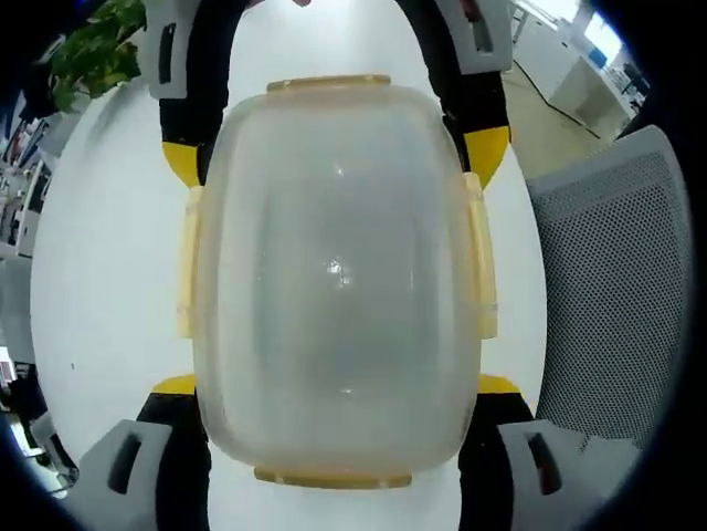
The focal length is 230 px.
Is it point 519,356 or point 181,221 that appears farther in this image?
point 181,221

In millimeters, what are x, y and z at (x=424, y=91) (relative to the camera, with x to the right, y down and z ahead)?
(77, -172, 170)

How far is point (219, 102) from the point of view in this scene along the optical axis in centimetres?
7.0

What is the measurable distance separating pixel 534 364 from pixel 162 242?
1.063 ft

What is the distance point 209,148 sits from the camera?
0.084 meters

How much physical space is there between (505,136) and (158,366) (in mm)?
274

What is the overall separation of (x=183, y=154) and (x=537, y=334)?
0.839 feet

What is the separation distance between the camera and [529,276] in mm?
141

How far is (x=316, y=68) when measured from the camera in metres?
0.180

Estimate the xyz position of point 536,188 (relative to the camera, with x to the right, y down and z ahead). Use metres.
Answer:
(0.175, -0.073, 0.152)

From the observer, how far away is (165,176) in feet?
0.548

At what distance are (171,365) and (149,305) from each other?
2.17 inches

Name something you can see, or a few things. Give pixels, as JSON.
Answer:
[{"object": "container", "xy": [338, 277]}, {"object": "white table", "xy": [99, 277]}, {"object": "mesh chair", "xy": [597, 288]}]

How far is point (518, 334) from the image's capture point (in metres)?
0.134

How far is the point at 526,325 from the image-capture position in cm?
13.5

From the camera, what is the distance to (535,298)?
138 millimetres

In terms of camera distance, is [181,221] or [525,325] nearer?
[525,325]
